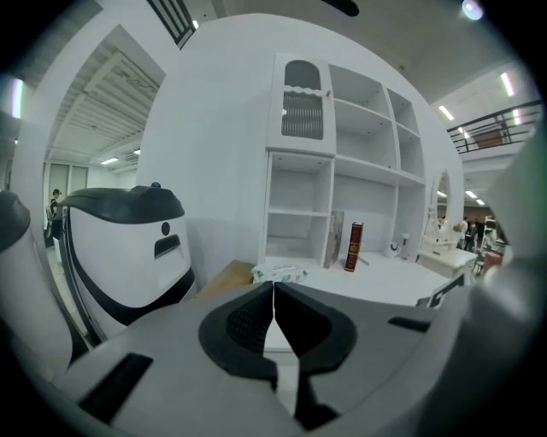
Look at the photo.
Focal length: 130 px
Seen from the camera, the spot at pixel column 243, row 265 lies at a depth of 727 mm.
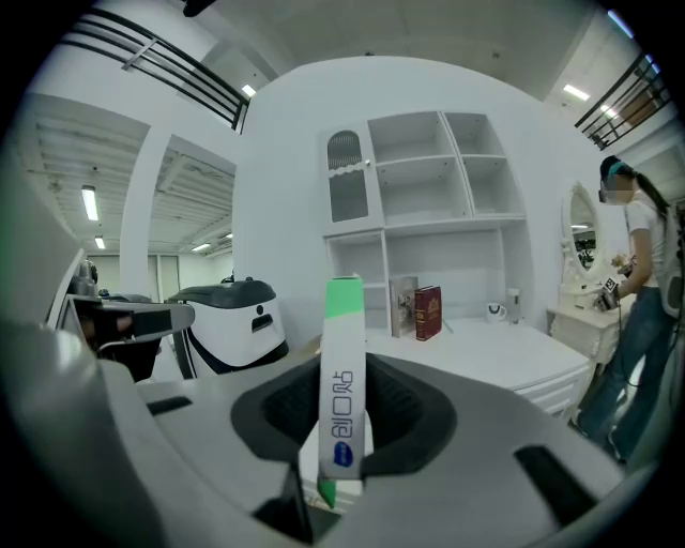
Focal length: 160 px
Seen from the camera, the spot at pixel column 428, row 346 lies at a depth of 591 mm.
